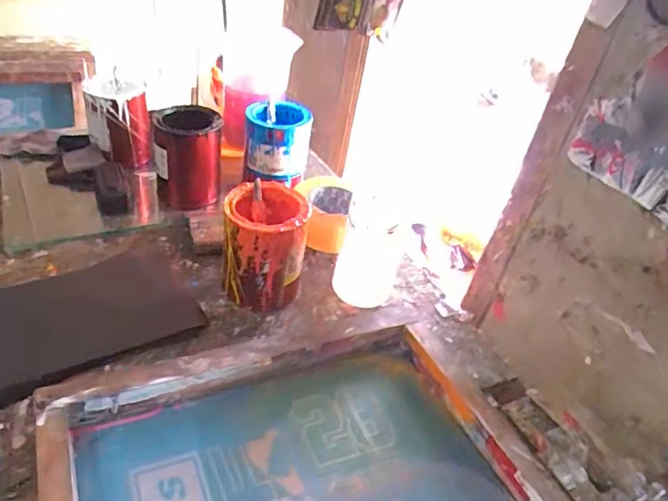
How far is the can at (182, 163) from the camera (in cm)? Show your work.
Edges: (187, 104), (187, 210)
True size ≈ 17.6 cm
Size in pixels = 210 - 104 = 106 px
Focal length ≈ 520 px
Distance from the camera = focal length · true size / size in pixels = 520 · 17.6 / 106 = 86.3 cm
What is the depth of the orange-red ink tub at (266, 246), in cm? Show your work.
Edges: (266, 181), (266, 312)
True size ≈ 17.8 cm
Size in pixels = 312 - 181 = 131 px
Distance from the camera = focal length · true size / size in pixels = 520 · 17.8 / 131 = 70.7 cm
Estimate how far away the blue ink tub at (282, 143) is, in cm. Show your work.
Edges: (287, 100), (287, 186)
True size ≈ 14.9 cm
Size in pixels = 186 - 100 = 86 px
Distance from the camera = focal length · true size / size in pixels = 520 · 14.9 / 86 = 90.1 cm
